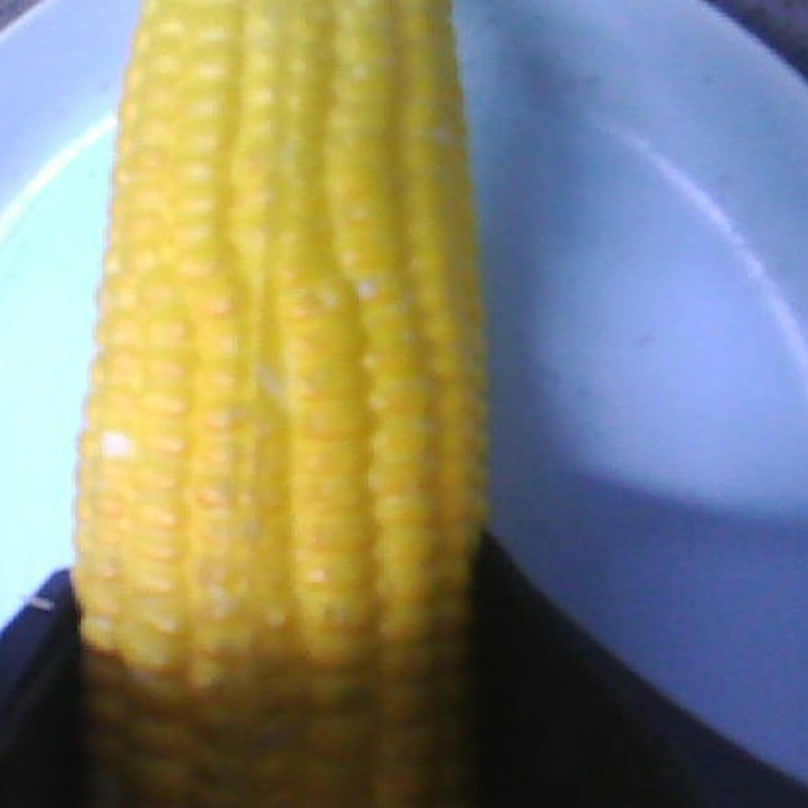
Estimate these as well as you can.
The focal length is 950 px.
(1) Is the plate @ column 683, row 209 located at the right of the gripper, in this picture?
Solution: Yep.
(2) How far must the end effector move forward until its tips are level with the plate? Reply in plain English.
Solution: 26 mm from the fingertips.
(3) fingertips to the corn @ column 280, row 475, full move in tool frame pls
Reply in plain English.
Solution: Move the gripper 1 mm left, 29 mm up and 13 mm back.
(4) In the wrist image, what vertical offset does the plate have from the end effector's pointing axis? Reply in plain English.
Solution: Approximately 48 mm up.
